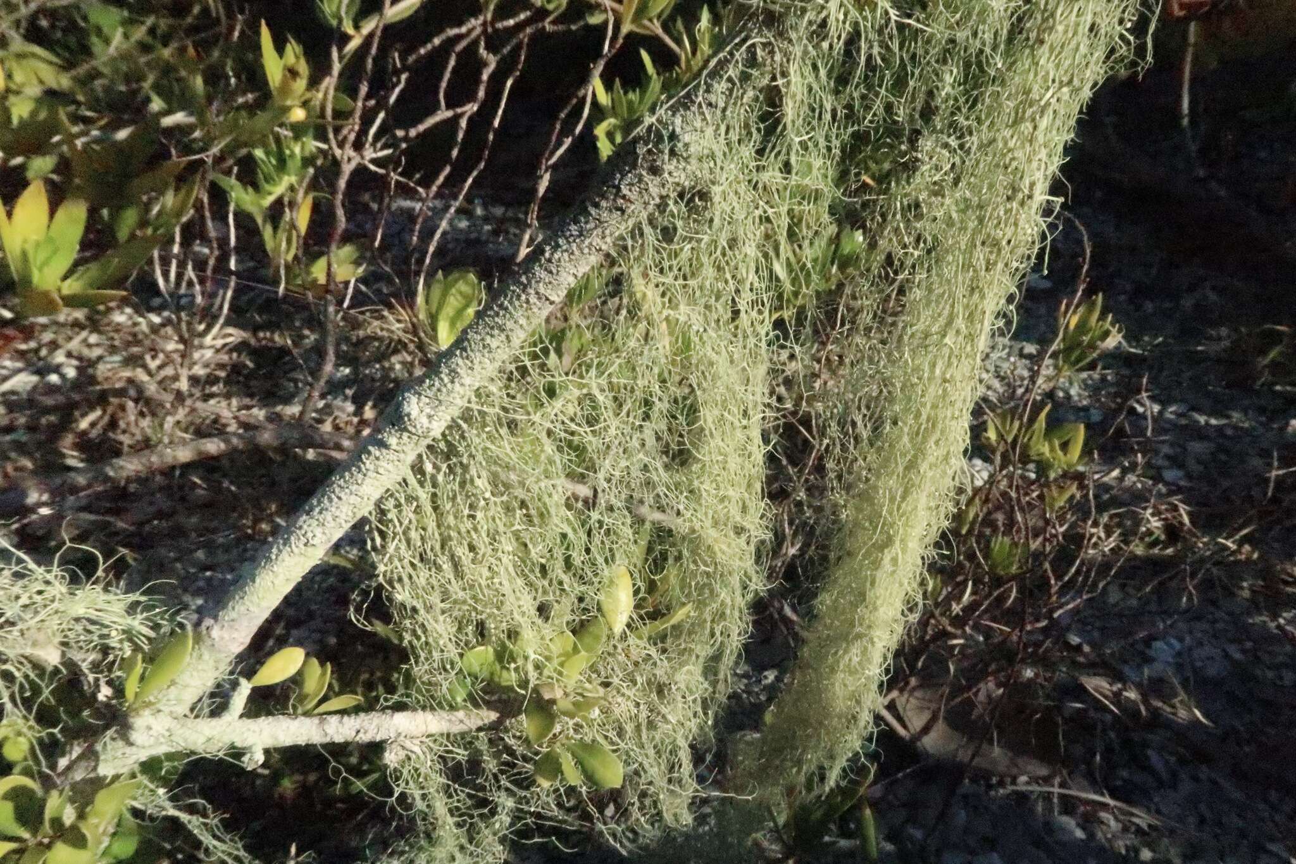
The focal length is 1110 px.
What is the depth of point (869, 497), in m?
0.756
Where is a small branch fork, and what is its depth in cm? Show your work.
Location: (467, 369)
Edges: (140, 721), (752, 43)
Span in the image = sqrt((752 - 140)^2 + (721 - 43)^2) = 913 px
True span: about 50.9 cm
Distance from the camera = focal length * true span / span in the image = 1110 * 50.9 / 913 = 61.9 cm
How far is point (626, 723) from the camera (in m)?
0.794
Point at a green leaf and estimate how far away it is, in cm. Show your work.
Location: (109, 268)
Edges: (64, 297), (159, 238)
Span in the image = sqrt((159 - 64)^2 + (297 - 238)^2) = 112 px
True span: about 7.9 cm
Distance from the camera = focal length * true span / span in the image = 1110 * 7.9 / 112 = 78.3 cm
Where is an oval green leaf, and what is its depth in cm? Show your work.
Location: (166, 664)
Edges: (138, 701), (192, 632)
Span in the image = sqrt((192 - 138)^2 + (701 - 632)^2) = 88 px
True span: about 5.1 cm
Distance from the camera = focal length * true span / span in the image = 1110 * 5.1 / 88 = 64.3 cm
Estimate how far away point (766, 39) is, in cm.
56.4
